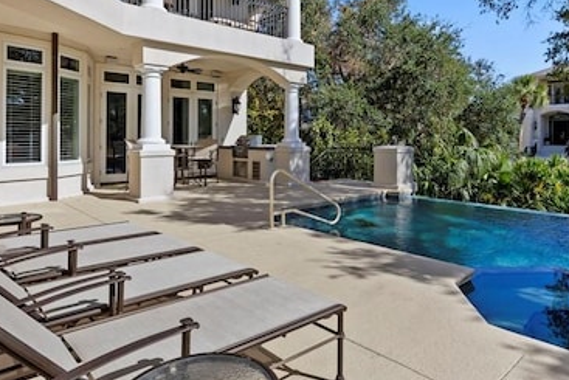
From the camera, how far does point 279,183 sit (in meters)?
13.2

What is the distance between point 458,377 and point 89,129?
11850 mm

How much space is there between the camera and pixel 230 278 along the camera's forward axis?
377 centimetres

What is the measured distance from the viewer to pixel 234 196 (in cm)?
1137

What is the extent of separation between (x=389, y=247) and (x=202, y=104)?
400 inches

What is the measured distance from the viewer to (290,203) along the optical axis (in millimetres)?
10147

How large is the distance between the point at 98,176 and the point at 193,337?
11461mm

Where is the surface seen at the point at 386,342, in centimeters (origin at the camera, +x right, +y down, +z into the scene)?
(80, 115, 352)

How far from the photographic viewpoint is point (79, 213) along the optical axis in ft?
29.8

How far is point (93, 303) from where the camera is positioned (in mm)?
3294

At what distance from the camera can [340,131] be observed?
15.4m

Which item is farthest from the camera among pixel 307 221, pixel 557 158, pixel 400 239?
pixel 557 158

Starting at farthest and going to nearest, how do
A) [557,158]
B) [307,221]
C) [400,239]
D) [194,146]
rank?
[194,146], [557,158], [307,221], [400,239]

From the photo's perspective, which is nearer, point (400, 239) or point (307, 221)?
point (400, 239)

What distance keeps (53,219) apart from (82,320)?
569 cm

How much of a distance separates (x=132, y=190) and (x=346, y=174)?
7070mm

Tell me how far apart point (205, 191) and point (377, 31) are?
9381mm

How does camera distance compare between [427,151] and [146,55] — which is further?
[427,151]

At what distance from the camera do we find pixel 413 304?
4220 mm

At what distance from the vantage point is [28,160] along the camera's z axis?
33.9ft

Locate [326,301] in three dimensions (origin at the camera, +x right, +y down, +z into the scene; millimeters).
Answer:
(304, 753, 3178)

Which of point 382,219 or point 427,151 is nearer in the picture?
point 382,219

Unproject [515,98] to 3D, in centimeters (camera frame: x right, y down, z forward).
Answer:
(979, -385, 1778)
